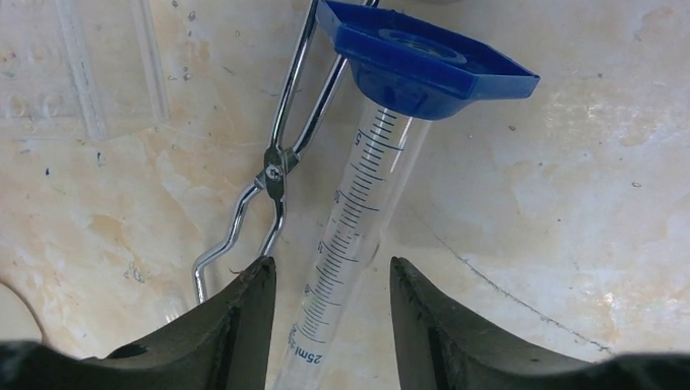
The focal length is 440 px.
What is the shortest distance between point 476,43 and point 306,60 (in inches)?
2.15

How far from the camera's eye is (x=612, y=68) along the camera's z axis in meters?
0.124

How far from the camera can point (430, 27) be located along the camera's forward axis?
12.5cm

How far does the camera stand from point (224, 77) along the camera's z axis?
15.8 centimetres

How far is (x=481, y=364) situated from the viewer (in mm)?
64

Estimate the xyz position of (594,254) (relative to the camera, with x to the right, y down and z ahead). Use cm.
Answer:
(8.0, 1.9, 14.2)

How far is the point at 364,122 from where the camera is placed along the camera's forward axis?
12.5 cm

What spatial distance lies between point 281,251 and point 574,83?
117mm

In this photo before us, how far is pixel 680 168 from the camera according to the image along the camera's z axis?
127 mm

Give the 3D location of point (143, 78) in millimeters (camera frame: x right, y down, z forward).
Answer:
(-78, -45, 168)

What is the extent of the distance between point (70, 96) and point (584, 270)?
20.8 centimetres

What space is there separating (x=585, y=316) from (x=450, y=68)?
10.6 centimetres

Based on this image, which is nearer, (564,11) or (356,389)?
(564,11)

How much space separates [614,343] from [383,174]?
4.01 inches

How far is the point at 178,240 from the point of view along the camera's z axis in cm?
19.1

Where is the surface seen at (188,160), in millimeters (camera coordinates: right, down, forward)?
(-63, -14, 175)

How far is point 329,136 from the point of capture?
0.155 meters

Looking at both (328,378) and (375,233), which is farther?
(328,378)

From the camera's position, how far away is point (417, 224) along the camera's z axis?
0.156 meters

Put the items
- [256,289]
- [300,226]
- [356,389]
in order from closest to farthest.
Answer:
[256,289] → [300,226] → [356,389]

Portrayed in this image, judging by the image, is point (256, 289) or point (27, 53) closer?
point (256, 289)

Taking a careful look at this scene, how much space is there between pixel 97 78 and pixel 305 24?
9.2cm

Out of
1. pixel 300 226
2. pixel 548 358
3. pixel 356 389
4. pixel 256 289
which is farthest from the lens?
pixel 356 389
